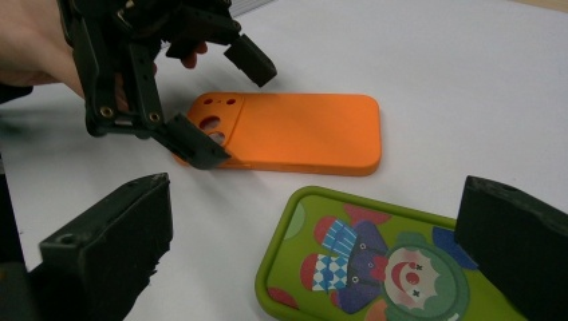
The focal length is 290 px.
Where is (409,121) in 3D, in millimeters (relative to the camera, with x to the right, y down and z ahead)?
(96, -30, 222)

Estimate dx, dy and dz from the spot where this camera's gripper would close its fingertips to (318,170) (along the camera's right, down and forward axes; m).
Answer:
(0.014, 0.000, 0.083)

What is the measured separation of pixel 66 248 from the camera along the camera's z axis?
4.6 cm

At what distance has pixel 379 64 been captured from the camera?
0.899 ft

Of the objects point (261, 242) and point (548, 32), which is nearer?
point (261, 242)

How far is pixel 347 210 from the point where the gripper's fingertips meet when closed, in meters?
0.07

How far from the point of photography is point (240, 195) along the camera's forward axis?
0.20 metres

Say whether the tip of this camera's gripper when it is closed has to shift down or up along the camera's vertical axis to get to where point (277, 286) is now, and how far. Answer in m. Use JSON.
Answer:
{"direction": "down", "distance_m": 0.056}

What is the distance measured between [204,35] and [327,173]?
0.431 ft

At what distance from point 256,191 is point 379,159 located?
8.4cm

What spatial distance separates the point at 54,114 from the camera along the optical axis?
28.3 centimetres

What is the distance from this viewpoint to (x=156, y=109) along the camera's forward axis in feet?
0.52

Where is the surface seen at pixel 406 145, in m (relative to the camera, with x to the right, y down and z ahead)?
(0.087, -0.011, 0.207)

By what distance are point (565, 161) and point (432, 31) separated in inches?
7.14

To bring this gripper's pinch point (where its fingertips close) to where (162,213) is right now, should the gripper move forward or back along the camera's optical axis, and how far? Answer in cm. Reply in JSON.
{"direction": "back", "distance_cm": 4.2}

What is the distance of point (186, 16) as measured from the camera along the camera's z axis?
189 millimetres

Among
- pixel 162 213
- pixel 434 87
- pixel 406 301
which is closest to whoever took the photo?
pixel 162 213

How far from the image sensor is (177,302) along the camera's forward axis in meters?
0.15

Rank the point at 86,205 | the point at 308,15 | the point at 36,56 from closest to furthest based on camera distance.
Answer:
1. the point at 36,56
2. the point at 86,205
3. the point at 308,15

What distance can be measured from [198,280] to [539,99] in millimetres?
276

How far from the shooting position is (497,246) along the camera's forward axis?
0.08 meters

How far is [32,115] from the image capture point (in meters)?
0.29

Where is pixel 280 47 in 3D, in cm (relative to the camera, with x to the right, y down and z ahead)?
(-0.3, -12.2, 31.4)

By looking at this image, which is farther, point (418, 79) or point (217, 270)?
point (418, 79)

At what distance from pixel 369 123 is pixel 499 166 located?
8.7 cm

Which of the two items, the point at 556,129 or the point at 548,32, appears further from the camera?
the point at 548,32

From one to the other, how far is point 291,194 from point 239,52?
0.407ft
